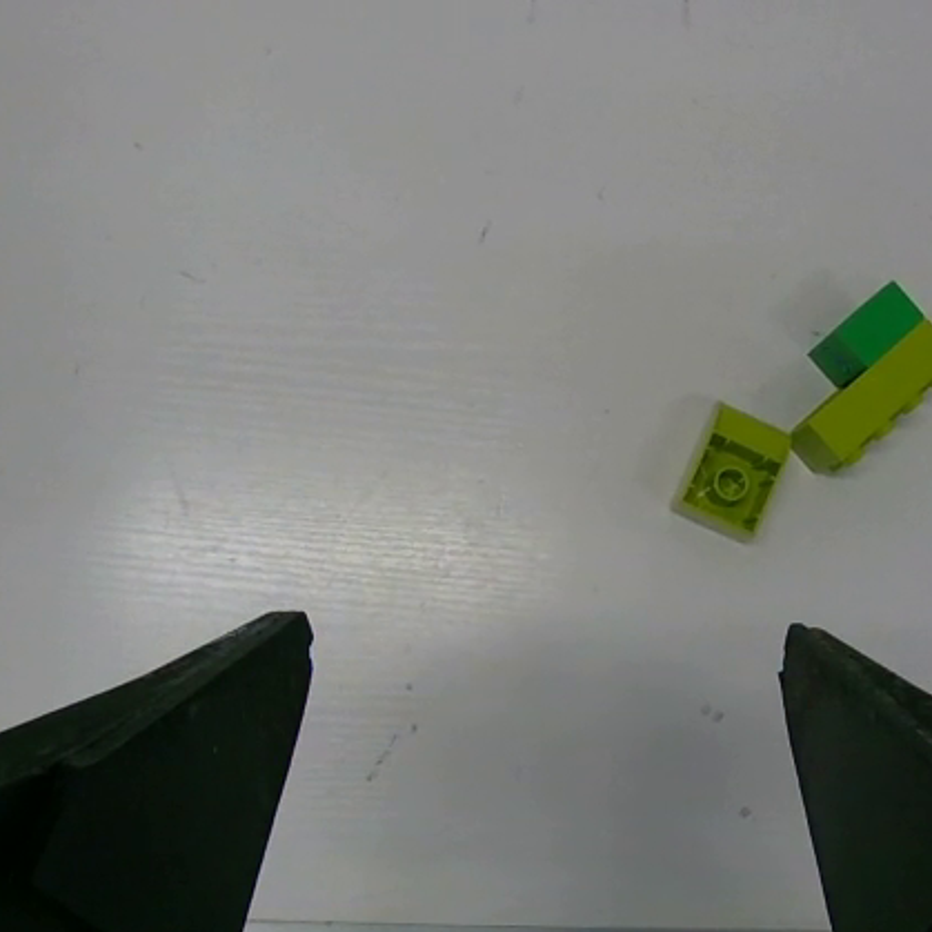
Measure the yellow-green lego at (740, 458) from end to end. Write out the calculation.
Physical size ~ 4.6 cm
Edges: (710, 528), (758, 420)
Apparent size = sqrt((758 - 710)**2 + (528 - 420)**2) = 118 px
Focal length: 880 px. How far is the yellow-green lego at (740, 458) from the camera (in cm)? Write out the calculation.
Depth = focal length * physical size / apparent size = 880 * 4.6 / 118 = 34.3 cm
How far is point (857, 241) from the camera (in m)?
0.365
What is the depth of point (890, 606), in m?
0.353
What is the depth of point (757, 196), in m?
0.363
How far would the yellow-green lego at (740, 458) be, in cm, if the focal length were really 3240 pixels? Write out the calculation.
Depth = focal length * physical size / apparent size = 3240 * 4.6 / 118 = 126.3 cm
